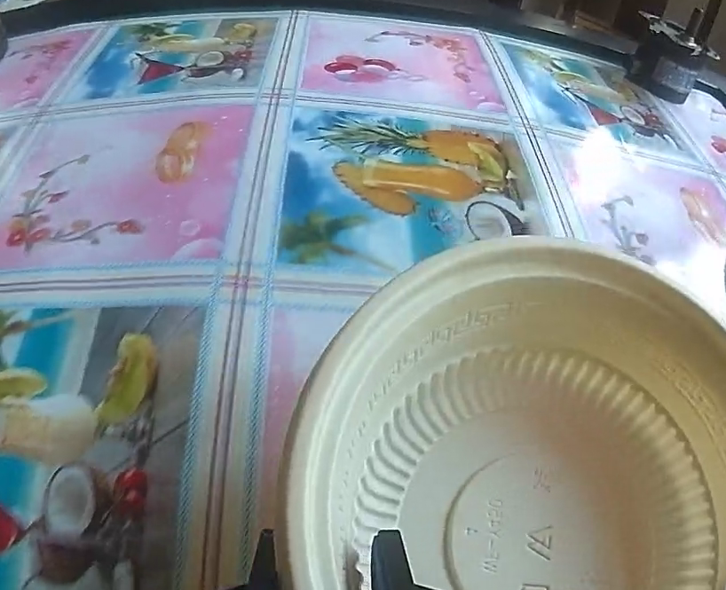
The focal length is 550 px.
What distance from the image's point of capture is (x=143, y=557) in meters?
0.14

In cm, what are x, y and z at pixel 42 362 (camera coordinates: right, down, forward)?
(-12.0, 2.1, 17.9)

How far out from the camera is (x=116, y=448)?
161mm

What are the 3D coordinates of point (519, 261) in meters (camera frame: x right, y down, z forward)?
(0.042, -0.010, 0.143)

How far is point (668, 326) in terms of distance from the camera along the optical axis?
0.480 feet

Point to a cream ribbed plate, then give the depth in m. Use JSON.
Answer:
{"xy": [560, 444], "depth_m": 0.155}

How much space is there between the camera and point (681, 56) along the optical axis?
0.37m

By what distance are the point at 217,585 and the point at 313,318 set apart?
0.10 metres

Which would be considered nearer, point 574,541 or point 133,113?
point 574,541

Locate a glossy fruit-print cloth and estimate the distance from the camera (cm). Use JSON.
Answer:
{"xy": [72, 204], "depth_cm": 23.5}

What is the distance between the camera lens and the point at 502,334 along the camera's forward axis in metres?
0.15

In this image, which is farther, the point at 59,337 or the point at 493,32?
the point at 493,32

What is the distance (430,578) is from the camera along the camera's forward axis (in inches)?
5.17

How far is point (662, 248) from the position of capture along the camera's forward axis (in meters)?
0.26

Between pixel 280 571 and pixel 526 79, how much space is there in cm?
36.9

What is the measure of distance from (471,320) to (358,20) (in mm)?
336

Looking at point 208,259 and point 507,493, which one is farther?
point 208,259

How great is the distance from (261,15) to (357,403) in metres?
0.38

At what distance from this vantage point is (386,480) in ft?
0.45
